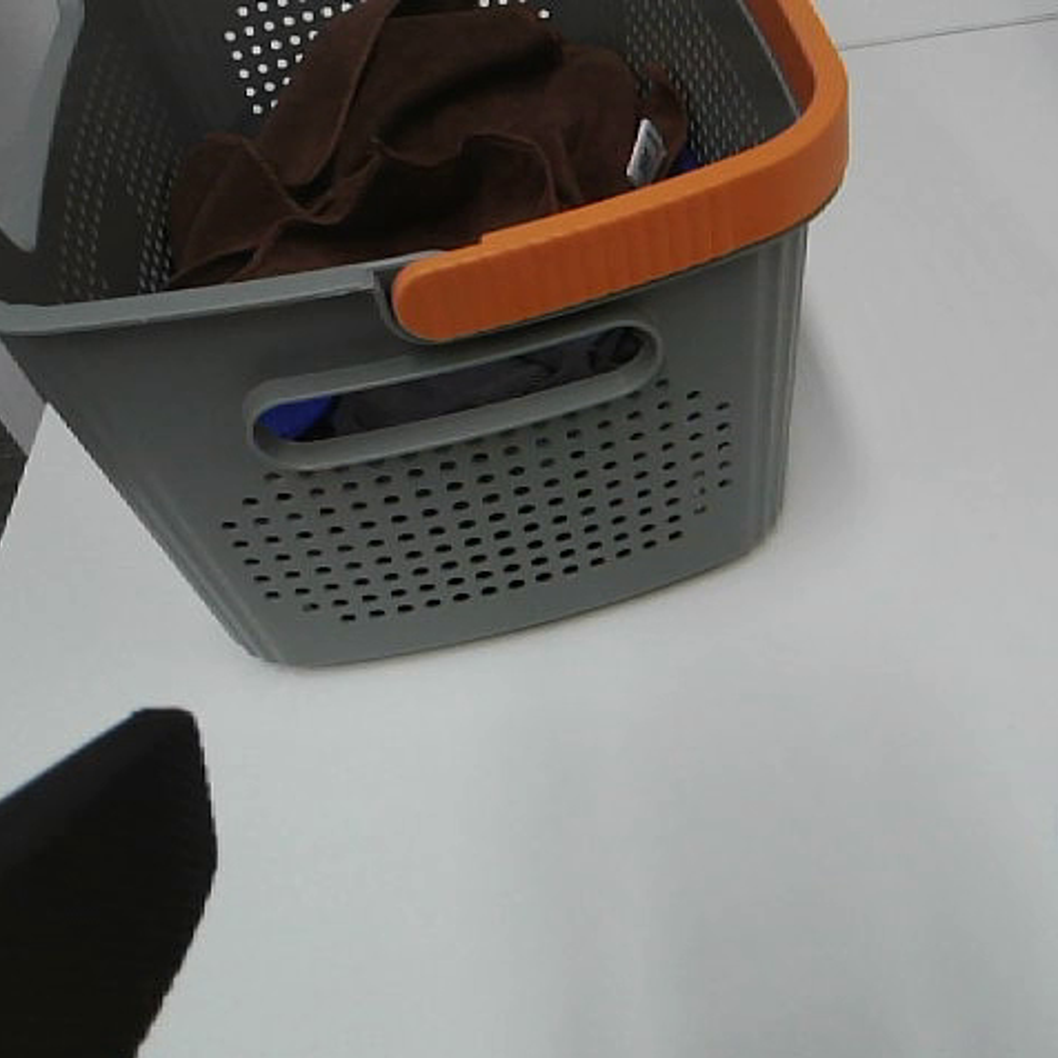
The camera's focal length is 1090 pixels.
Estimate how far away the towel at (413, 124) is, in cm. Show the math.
Real size ≈ 23.2 cm
Endpoints: (184, 159), (670, 85)
Size in pixels = √((670 − 184)² + (159 − 85)²) = 492 px
Depth = focal length × real size ÷ size in pixels = 1090 × 23.2 ÷ 492 = 51.4 cm
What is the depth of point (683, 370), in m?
0.34
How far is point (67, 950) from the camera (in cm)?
8.0
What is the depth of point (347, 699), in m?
0.42
